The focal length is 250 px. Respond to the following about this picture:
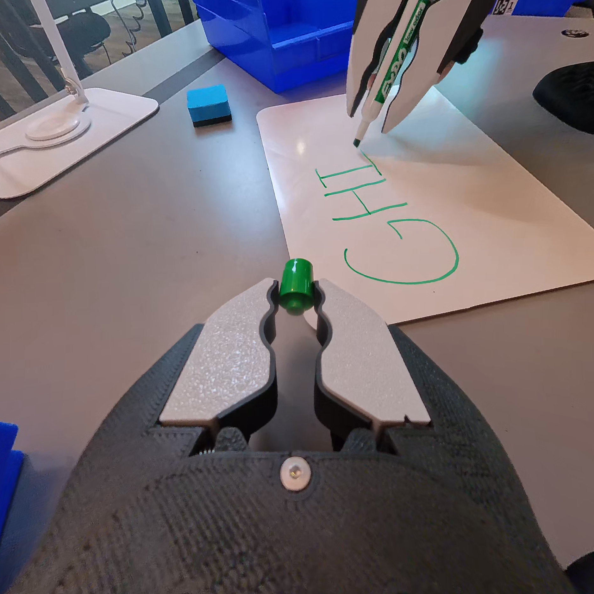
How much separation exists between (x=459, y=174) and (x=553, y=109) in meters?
0.161

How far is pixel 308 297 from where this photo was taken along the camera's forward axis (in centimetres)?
12.1

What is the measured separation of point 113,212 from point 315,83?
322 mm

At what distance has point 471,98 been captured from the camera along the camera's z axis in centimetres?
31.0

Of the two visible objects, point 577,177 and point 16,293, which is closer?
point 16,293

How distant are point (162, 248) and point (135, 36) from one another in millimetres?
3700

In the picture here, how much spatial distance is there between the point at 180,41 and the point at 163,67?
12.1 cm

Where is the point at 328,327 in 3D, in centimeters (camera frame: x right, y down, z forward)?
(1.2, 1.1, 9.5)

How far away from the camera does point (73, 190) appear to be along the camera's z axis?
10.54 inches

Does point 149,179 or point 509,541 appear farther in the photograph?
point 149,179

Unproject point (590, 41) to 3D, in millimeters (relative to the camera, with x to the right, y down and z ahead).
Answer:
(424, -369, 370)

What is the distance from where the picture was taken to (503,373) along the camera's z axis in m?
0.148

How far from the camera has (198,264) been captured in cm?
20.5

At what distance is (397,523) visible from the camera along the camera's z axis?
0.142ft

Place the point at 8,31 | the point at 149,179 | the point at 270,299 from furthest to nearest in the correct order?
the point at 8,31, the point at 149,179, the point at 270,299

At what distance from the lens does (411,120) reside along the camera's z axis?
29.4 centimetres

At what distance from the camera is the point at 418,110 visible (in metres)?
0.304
